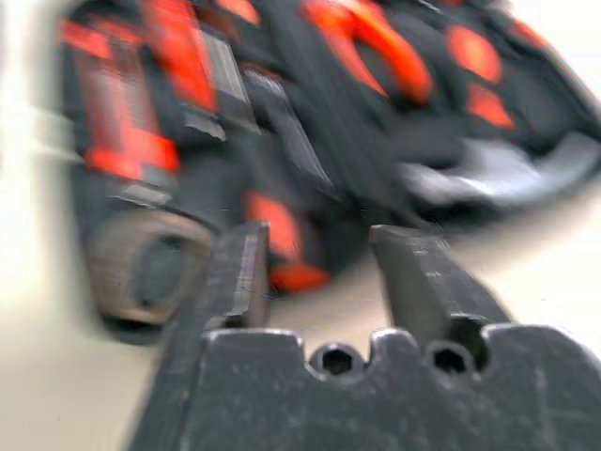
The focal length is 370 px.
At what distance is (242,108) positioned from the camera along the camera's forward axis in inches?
8.46

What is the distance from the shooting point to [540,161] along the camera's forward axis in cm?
19.8

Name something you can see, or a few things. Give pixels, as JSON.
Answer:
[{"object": "roll", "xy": [142, 272]}]

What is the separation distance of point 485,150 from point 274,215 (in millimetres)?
122

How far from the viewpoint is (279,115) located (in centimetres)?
21.4

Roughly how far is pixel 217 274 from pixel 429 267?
44 millimetres

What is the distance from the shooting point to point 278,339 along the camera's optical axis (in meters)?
0.061

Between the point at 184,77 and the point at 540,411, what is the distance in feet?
0.760

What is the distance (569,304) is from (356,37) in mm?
198

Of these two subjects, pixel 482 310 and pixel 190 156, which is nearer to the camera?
pixel 482 310

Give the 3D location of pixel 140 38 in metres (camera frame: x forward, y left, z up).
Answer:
(0.240, 0.102, 0.121)

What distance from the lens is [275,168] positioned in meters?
0.195

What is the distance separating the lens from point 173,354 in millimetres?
66

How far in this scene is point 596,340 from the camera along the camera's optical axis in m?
0.180

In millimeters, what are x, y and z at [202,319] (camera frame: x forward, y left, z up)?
(70, 18, -18)

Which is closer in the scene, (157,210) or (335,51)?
(157,210)

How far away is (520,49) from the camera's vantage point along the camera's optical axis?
233 mm

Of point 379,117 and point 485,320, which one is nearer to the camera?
point 485,320
